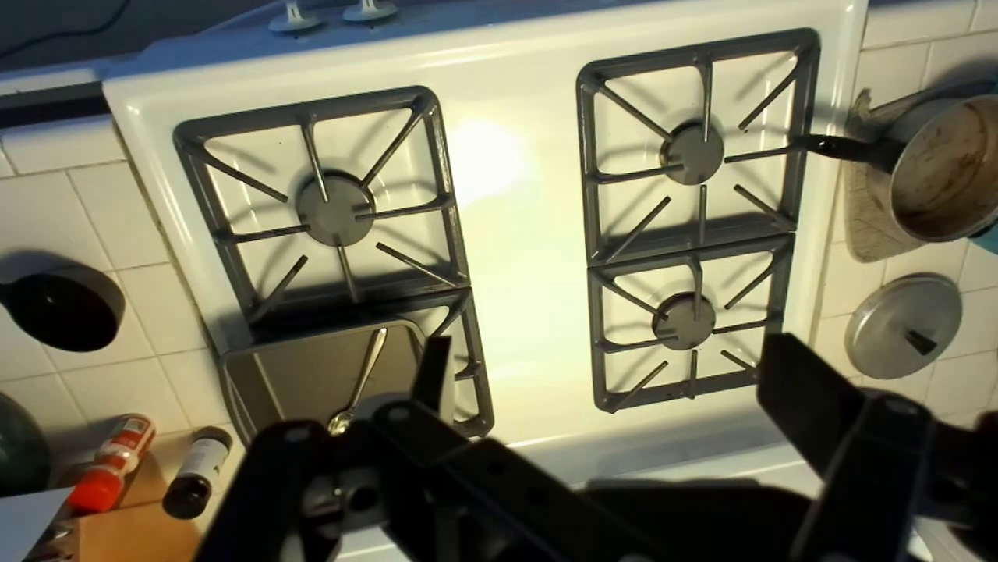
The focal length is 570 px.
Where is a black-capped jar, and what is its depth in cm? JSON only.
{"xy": [199, 471], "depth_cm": 65.7}
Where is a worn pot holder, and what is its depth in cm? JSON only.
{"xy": [874, 222], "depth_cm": 69.8}
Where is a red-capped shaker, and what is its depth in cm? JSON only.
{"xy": [115, 460], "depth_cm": 64.1}
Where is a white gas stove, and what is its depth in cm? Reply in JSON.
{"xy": [530, 328], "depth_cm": 73.4}
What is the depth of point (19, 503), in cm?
49.7
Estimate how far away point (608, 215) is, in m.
0.671
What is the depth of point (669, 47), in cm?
58.5
